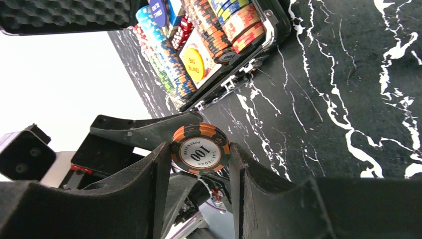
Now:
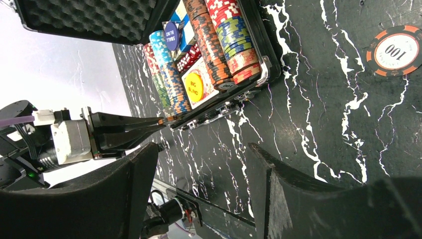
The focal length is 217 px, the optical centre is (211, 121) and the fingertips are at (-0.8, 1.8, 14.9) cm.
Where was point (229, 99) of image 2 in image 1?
[234, 72]
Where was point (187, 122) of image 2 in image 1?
[194, 104]
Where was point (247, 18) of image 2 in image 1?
out of view
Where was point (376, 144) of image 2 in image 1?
out of view
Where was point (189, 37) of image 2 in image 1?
[177, 7]
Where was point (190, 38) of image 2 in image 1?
[179, 8]
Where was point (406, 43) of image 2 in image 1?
out of view
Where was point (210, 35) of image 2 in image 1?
out of view
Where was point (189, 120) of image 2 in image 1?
[196, 102]
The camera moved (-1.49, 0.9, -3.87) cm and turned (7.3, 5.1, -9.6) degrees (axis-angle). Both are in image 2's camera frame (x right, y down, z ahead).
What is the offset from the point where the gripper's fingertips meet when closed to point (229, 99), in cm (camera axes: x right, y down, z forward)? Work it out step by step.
Match in image 1: (234, 72)
Lens distortion: small
Without the rotation = (234, 72) rotated by (-7.3, -5.1, 9.6) degrees = (220, 103)
Shift in x = 220 - 229 = -9 px, too small to triangulate
Depth by eye ≈ 29.5 cm
Right of the camera = (x - centre x) · depth / focal length = (229 - 211) · 29.5 / 217 = 2.4 cm
Down from the camera = (y - centre y) · depth / focal length = (99 - 121) · 29.5 / 217 = -3.0 cm
From the fingertips = (right, down, depth) - fingertips = (2.4, -3.0, 29.5) - (-0.8, 1.8, 14.9) = (3.2, -4.8, 14.6) cm
Would the fingertips close on that exact spot? no
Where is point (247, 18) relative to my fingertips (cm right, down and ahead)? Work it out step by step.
Match in image 1: out of view, so can't triangulate
Depth by eye ≈ 24.1 cm
Right of the camera ≈ 4.1 cm
Down from the camera ≈ -11.6 cm
From the fingertips = (right, down, depth) - fingertips = (4.1, -11.6, 24.1) - (-0.8, 1.8, 14.9) = (4.9, -13.4, 9.2) cm
Would the fingertips close on that exact spot? no
